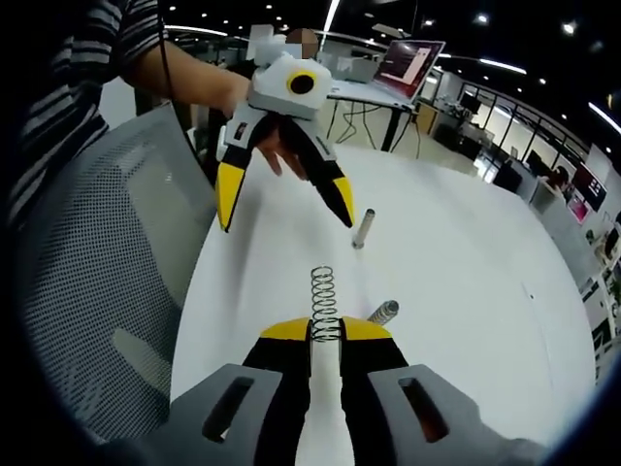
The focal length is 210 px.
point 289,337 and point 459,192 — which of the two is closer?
point 289,337

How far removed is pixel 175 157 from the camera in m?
0.208

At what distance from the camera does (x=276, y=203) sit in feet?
1.015

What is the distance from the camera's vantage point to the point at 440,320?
0.657 ft

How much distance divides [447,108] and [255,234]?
491.4 cm

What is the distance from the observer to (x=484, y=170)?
3184 millimetres

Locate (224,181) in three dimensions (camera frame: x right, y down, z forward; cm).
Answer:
(-7.4, -4.0, 14.9)

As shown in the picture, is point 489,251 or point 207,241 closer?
point 207,241

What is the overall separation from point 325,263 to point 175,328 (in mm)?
200

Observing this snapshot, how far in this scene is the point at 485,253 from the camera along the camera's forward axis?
0.990 feet

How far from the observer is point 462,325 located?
0.639 ft

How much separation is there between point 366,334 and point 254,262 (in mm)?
173

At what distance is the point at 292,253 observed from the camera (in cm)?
24.6

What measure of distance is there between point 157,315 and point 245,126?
21.5 cm

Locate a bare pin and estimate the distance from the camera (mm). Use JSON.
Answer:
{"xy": [364, 228], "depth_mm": 248}

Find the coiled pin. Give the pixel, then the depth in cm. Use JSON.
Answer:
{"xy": [385, 312], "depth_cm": 15.3}

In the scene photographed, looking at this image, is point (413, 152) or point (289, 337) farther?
point (413, 152)

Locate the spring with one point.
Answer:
[323, 301]

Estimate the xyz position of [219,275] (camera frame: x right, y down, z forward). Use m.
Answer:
(-0.110, 0.049, 0.208)

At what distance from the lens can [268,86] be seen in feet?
0.498
